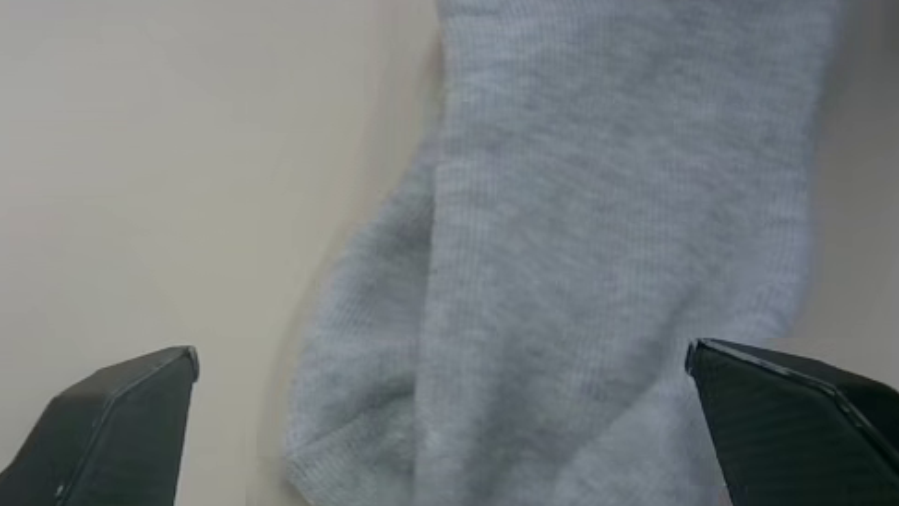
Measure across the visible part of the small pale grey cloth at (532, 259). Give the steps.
Physical size ≈ 7.7 cm
Opposite edges: (383, 209), (766, 337)
Apparent size = √((766 − 383)² + (337 − 209)²) = 404 px
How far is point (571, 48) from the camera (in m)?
0.15
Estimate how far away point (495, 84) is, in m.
0.15
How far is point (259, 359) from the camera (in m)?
0.14
